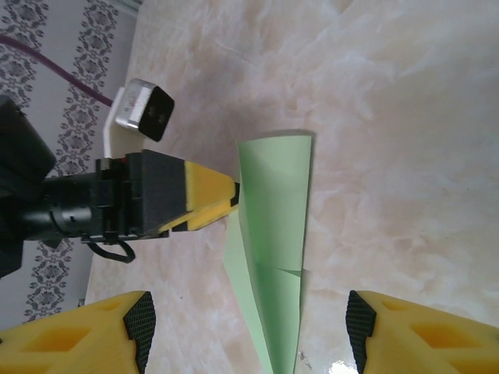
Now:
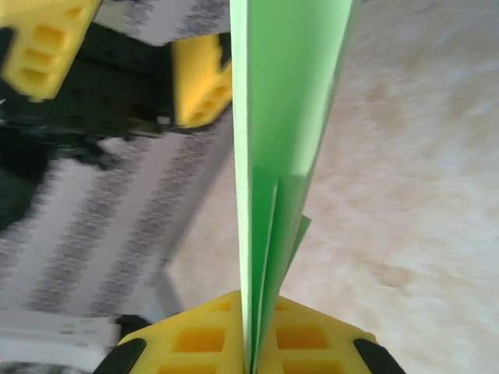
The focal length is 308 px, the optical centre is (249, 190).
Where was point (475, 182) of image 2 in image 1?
[275, 86]
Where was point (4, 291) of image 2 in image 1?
out of view
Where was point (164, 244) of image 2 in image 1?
[74, 284]
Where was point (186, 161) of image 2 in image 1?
hidden
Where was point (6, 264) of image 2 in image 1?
out of view
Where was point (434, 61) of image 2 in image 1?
out of view
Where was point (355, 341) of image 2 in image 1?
on the gripper
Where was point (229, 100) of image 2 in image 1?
moved
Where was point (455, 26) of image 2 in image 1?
out of view
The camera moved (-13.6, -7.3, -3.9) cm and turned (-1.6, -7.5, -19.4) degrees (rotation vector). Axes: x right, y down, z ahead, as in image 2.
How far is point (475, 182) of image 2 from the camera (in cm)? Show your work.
Match in image 1: (275, 86)
Lens distortion: small
Corrected for the turn = (275, 86) rotated by (1.6, 7.5, 19.4) degrees = (352, 96)
Disparity in x = 352 - 475 = -123 px
Pixels from centre = 352 - 249 = 103 px
Depth = (focal length * move right - pixels from centre * move ahead) / disparity = (308 * (-13.6) - 103 * (-3.9)) / (-123) = (-4188.8 - (-401.7)) / (-123) = -3787.1 / (-123) = 30.8 cm
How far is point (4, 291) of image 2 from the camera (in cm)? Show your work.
Match in image 1: out of view, so can't triangulate
Depth by eye ≈ 66.3 cm
